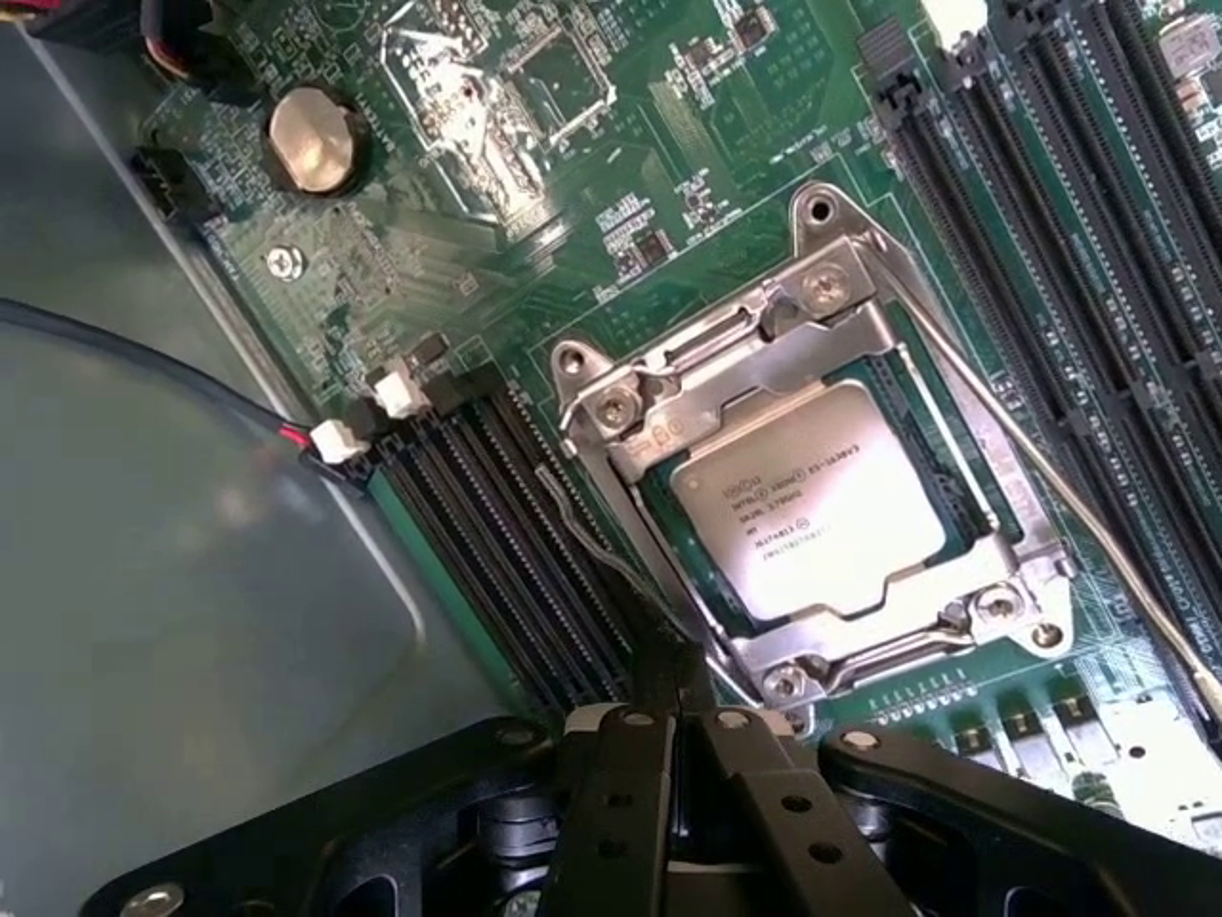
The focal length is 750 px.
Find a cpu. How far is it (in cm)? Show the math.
Position in the image: (814, 497)
Endpoints: (719, 566), (910, 457)
Size in pixels = √((910 − 719)² + (566 − 457)²) = 220 px
Real size ≈ 4.3 cm
Distance = focal length × real size / size in pixels = 750 × 4.3 / 220 = 14.7 cm
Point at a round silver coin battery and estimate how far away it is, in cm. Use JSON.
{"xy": [316, 140], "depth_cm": 15.4}
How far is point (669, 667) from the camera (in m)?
0.139
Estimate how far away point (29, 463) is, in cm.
12.2
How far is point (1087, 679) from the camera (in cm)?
15.1
